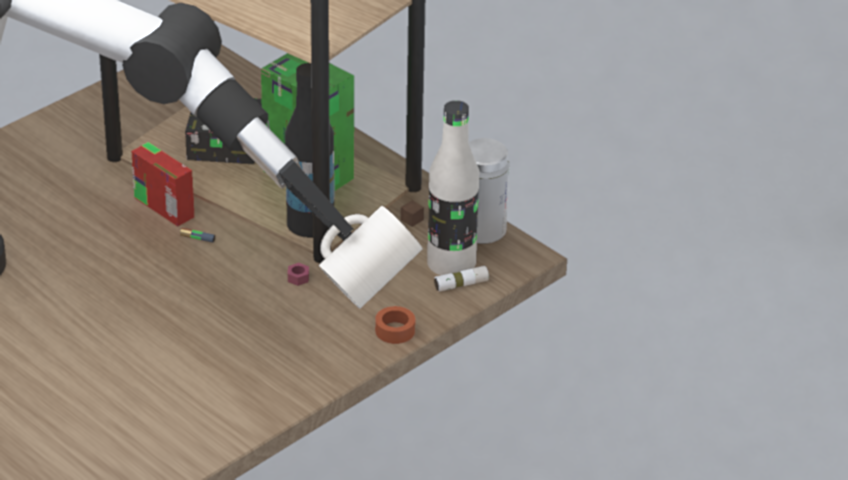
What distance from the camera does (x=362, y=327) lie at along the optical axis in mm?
2917

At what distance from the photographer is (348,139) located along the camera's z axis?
3.096 m

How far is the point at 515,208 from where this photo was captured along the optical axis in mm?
4562

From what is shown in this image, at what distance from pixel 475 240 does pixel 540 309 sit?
1353 mm

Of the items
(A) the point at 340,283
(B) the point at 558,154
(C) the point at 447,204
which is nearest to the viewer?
(A) the point at 340,283

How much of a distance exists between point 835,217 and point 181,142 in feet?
5.703

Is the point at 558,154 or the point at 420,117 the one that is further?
the point at 558,154

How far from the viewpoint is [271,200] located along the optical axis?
122.23 inches

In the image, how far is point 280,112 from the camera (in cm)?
307.0

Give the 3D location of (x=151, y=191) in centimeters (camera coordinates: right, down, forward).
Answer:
(-34.2, -6.1, 307.4)

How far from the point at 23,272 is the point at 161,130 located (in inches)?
13.02

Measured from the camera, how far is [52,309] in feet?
9.622

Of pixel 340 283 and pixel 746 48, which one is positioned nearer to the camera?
pixel 340 283

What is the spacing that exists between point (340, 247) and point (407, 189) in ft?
1.445

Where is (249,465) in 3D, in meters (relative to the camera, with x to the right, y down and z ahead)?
(-0.196, 0.254, 2.753)

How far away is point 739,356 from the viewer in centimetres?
423.5

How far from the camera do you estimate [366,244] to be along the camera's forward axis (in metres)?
2.685
